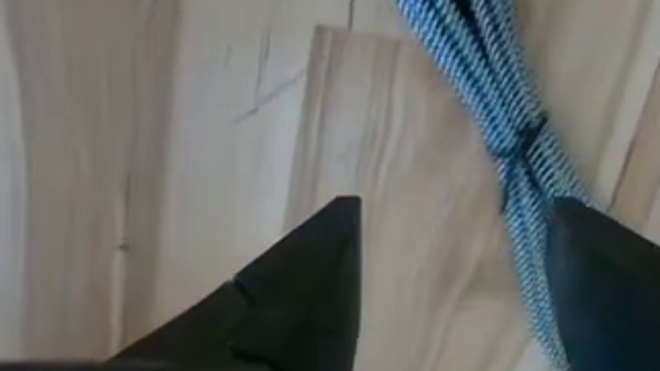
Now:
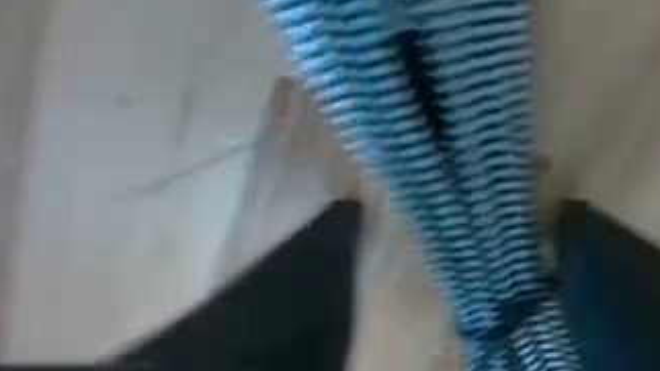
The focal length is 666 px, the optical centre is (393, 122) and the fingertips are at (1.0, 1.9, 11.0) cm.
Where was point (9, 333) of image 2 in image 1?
[160, 242]
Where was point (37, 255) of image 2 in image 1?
[179, 180]
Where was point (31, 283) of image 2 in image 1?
[175, 202]
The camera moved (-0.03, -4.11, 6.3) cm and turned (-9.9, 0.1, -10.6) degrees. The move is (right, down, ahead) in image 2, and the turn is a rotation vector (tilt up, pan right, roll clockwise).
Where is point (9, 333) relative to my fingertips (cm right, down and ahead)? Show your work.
In image 1: (160, 242)
Lens distortion: small
Without the rotation = (160, 242) rotated by (9.9, -0.1, 10.6) degrees = (154, 82)
Shift in y = 82 − 333 = -251 px
Pixels from centre = 82 − 122 = -40 px
Depth = (focal length × move down − pixels from centre × move ahead) / shift = (666 × (-4.11) − (-40) × 6.3) / (-251) = (-2737.26 − (-252)) / (-251) = -2485.26 / (-251) = 9.9 cm
Right of the camera = (x − centre x) × depth / focal length = (9 − 393) × 9.9 / 666 = -5.7 cm
Down from the camera = (y − centre y) × depth / focal length = (333 − 122) × 9.9 / 666 = 3.1 cm
From the fingertips = (right, down, depth) − fingertips = (-5.7, 3.1, 9.9) − (1.0, 1.9, 11.0) = (-6.7, 1.2, -1.1) cm
Is that point where the fingertips would close? no
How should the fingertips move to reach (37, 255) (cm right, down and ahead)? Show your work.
In image 1: (179, 180)
Lens distortion: small
Without the rotation = (179, 180) rotated by (9.9, -0.1, 10.6) degrees = (180, 25)
Shift in y = 25 − 255 = -230 px
Pixels from centre = 25 − 122 = -97 px
Depth = (focal length × move down − pixels from centre × move ahead) / shift = (666 × (-4.11) − (-97) × 6.3) / (-230) = (-2737.26 − (-611.1)) / (-230) = -2126.16 / (-230) = 9.2 cm
Right of the camera = (x − centre x) × depth / focal length = (37 − 393) × 9.2 / 666 = -4.9 cm
Down from the camera = (y − centre y) × depth / focal length = (255 − 122) × 9.2 / 666 = 1.8 cm
From the fingertips = (right, down, depth) − fingertips = (-4.9, 1.8, 9.2) − (1.0, 1.9, 11.0) = (-5.9, -0.1, -1.8) cm
Is that point where the fingertips would close? no
